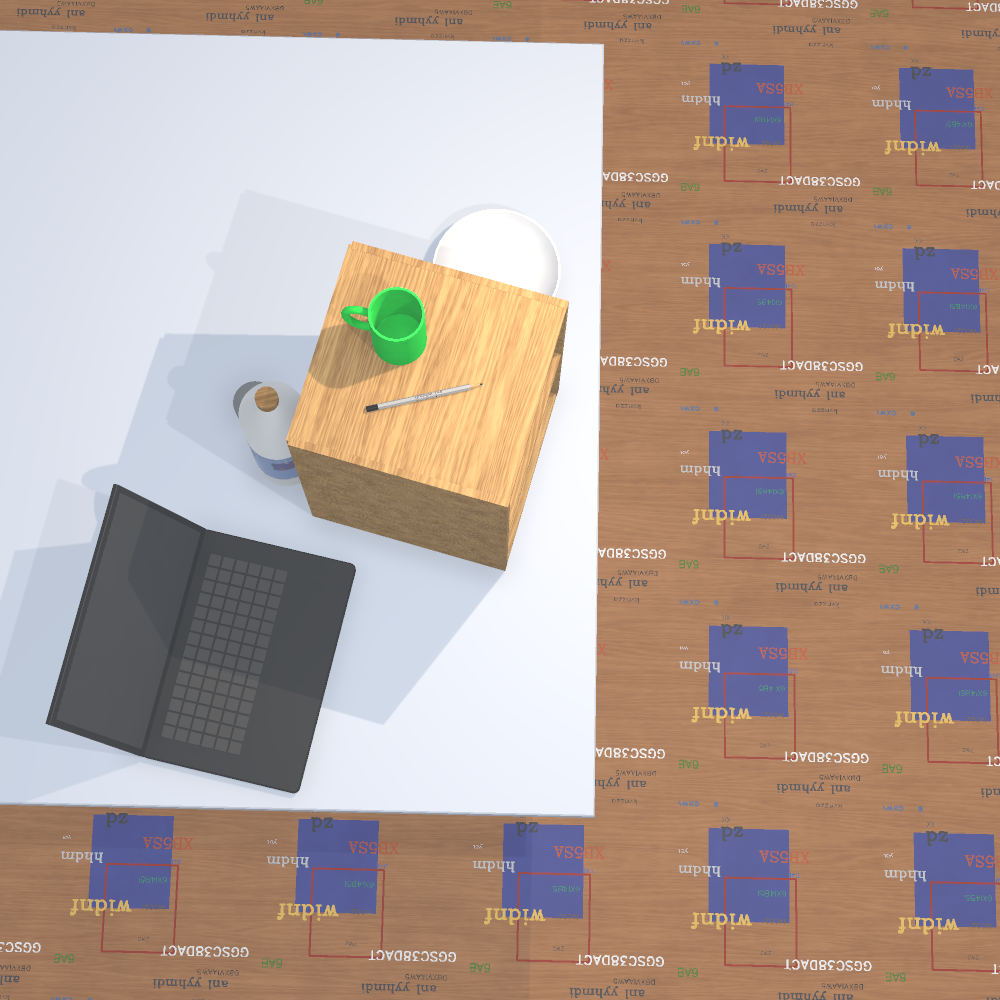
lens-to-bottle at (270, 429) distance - 9.6 feet
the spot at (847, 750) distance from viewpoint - 12.3 feet
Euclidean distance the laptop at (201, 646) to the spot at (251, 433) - 1.1 feet
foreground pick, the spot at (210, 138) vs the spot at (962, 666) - the spot at (210, 138)
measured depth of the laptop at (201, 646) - 10.2 feet
